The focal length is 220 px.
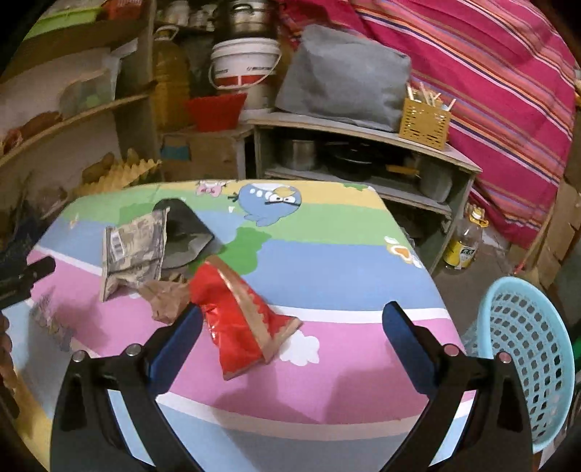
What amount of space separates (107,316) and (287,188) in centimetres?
33.2

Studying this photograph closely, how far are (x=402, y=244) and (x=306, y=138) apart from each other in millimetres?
631

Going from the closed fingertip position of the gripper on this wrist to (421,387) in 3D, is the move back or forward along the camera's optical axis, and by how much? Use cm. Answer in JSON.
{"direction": "back", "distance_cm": 6.9}

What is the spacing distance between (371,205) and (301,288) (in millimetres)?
207

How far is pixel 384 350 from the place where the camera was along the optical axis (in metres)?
0.162

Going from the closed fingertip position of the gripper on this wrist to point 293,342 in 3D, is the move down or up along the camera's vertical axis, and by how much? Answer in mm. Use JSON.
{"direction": "down", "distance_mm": 50}

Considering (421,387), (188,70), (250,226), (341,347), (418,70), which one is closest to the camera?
(421,387)

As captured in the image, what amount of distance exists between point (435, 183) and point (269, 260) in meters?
0.708

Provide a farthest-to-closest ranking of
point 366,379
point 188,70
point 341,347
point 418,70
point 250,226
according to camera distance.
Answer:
point 188,70, point 418,70, point 250,226, point 341,347, point 366,379

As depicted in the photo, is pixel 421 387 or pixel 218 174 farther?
pixel 218 174

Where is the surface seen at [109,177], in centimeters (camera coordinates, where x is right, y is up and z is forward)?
(-65.2, 21.9, 58.4)

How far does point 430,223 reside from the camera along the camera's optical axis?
827 millimetres

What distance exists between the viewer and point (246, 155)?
74.1cm

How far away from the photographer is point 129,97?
46.5 cm

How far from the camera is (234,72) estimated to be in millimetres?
691

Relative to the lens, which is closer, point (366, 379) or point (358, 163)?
point (366, 379)

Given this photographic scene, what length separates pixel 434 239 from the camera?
30.43 inches

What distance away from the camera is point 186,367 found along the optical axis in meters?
0.145

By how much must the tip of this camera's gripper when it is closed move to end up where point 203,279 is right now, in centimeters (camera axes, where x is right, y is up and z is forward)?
(-6.3, 0.8, 1.7)

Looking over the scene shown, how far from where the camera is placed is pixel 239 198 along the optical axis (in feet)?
1.145

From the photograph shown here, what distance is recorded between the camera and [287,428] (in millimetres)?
114

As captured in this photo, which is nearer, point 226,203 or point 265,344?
point 265,344

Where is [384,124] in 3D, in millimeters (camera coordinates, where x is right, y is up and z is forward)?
(303, 373, 620)

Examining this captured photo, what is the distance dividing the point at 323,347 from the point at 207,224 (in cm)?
22.2

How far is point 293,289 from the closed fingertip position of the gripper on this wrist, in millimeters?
89

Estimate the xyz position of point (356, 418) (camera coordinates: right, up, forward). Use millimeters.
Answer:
(47, -130, 117)

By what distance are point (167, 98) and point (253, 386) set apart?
96.3 centimetres
